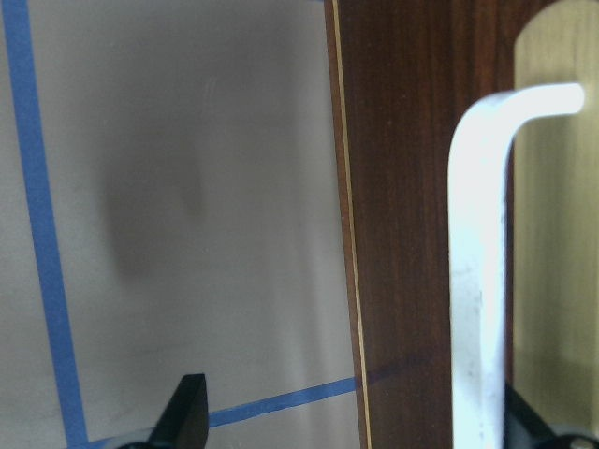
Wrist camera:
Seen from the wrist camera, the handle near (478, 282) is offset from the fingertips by 0.038 metres right.
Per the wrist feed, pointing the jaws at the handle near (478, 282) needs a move up.
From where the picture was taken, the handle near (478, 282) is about 0.123 metres away.
